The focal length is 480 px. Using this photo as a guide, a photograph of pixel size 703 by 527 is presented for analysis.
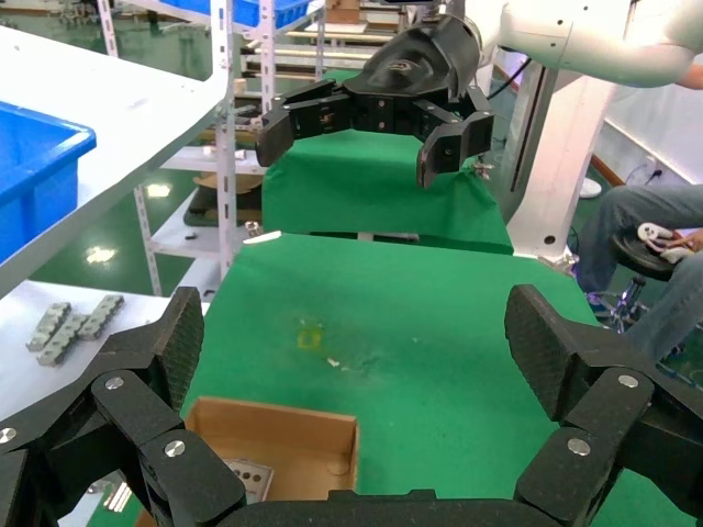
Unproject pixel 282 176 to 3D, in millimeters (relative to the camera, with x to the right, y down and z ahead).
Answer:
(-198, -250, 1362)

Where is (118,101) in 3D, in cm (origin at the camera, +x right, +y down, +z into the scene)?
(-32.2, -22.4, 64.0)

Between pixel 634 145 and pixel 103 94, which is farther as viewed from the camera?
pixel 634 145

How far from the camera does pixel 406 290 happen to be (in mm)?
794

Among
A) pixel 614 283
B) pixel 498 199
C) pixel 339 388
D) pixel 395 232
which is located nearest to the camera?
pixel 339 388

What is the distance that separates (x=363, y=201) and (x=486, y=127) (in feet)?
3.637

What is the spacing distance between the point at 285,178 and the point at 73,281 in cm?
128.1

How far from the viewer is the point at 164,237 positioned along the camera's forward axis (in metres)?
1.708

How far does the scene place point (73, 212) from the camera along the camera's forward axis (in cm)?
36.4

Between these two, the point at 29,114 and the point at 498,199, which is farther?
the point at 498,199

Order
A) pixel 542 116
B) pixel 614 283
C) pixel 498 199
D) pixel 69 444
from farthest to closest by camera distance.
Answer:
pixel 614 283, pixel 498 199, pixel 542 116, pixel 69 444

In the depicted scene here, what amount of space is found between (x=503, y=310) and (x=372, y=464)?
362 mm

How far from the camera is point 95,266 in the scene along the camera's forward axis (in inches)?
84.95

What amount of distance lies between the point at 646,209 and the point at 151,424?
7.156ft

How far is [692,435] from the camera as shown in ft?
0.335

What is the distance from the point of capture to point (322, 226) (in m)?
1.456

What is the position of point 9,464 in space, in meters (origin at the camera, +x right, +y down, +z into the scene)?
(-0.062, 0.037, 0.082)

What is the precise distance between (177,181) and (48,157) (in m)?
2.837

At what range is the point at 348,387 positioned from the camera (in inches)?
24.03

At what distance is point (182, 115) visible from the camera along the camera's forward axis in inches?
23.62

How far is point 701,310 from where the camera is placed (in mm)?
1636

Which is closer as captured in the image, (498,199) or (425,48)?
(425,48)

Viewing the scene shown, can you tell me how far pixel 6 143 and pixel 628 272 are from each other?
2.666 metres
